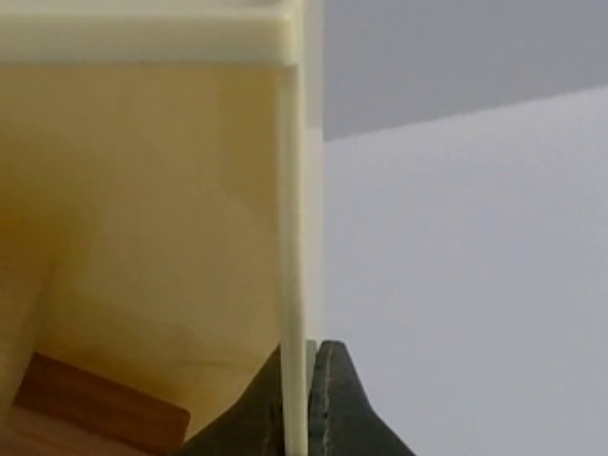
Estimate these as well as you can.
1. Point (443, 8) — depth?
approx. 52.8cm
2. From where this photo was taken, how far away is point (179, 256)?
approx. 17.1cm
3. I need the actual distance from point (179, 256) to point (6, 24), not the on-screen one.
approx. 10.4cm
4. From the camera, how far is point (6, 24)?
approx. 7.0cm
